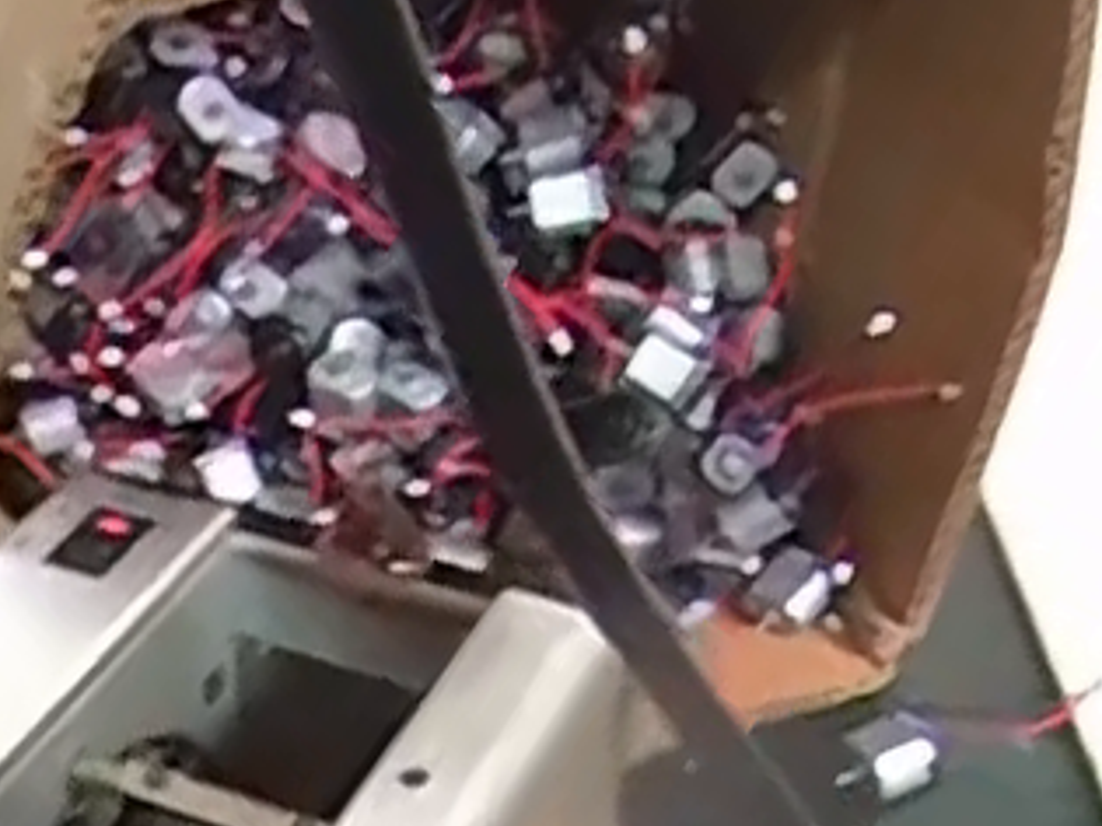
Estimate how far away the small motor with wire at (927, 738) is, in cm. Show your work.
Edges: (845, 790), (1099, 679)
Actual size ≈ 7.3 cm
Size in the image = √((1099 − 845)² + (790 − 679)²) = 277 px
Focal length ≈ 1980 px
Distance from the camera = focal length × actual size / size in the image = 1980 × 7.3 / 277 = 52.2 cm
